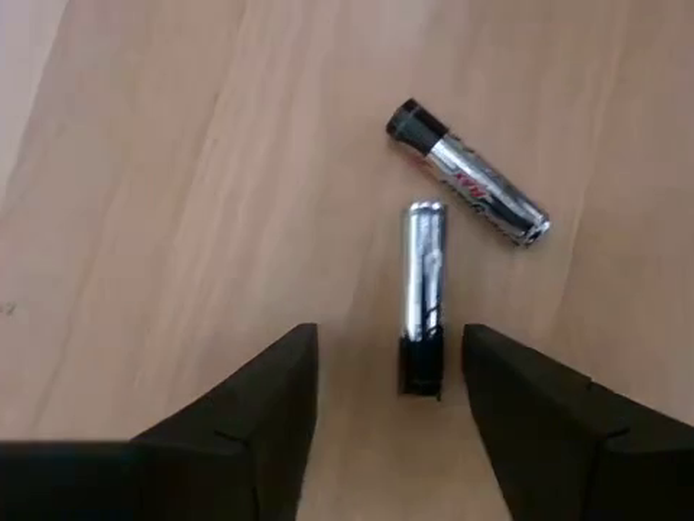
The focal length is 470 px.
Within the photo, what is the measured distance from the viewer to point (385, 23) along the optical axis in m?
0.115

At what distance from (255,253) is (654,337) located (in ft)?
0.311

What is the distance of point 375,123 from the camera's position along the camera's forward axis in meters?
0.114

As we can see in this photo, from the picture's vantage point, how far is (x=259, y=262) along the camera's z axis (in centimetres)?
11.3

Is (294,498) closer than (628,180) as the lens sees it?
Yes

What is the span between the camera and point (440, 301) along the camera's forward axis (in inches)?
4.13

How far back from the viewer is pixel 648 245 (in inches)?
4.20

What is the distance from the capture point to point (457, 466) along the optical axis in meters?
0.106

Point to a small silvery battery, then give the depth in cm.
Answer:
(425, 290), 10.4 cm

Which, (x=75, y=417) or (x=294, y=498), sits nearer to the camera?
(x=294, y=498)

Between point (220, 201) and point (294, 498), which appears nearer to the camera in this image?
point (294, 498)

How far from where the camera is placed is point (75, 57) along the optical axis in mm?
120

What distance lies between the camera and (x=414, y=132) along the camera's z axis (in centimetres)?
10.5

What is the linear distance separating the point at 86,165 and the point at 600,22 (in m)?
0.131

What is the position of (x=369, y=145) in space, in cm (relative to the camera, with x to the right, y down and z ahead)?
(0.5, -2.8, 11.3)

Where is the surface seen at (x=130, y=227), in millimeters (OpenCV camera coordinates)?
(-53, -8, 116)

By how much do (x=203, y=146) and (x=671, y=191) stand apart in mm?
112

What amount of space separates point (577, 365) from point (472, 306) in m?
0.028
